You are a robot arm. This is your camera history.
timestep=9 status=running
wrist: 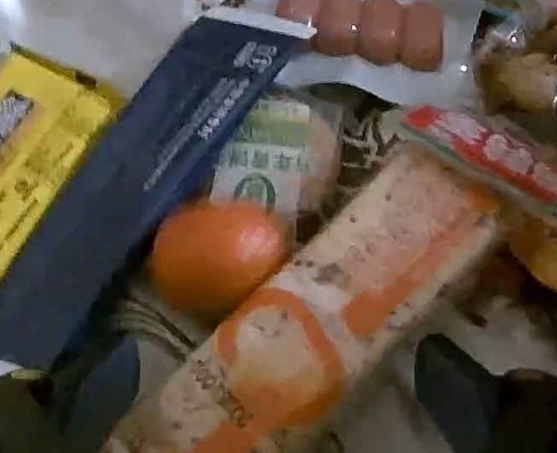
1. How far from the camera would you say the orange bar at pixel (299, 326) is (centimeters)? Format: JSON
{"value_cm": 14.4}
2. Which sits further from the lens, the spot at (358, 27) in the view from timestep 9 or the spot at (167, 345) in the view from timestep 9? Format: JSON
{"value": "spot at (358, 27) in the view from timestep 9"}
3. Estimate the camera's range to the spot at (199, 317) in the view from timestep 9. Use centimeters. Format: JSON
{"value_cm": 17.0}
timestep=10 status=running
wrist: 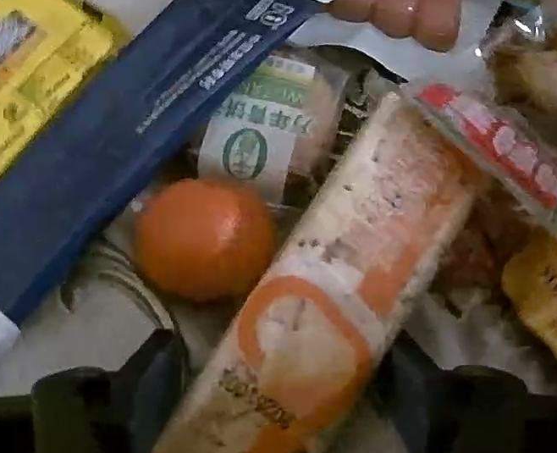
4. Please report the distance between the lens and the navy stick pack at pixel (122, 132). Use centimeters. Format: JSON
{"value_cm": 16.9}
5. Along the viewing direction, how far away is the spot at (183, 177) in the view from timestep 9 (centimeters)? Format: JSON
{"value_cm": 17.6}
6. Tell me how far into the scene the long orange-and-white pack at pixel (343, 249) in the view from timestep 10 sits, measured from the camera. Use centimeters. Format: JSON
{"value_cm": 14.5}
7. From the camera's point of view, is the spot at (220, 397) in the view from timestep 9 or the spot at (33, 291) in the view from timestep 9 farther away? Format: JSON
{"value": "spot at (33, 291) in the view from timestep 9"}
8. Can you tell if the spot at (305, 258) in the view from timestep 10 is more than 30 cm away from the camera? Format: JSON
{"value": false}
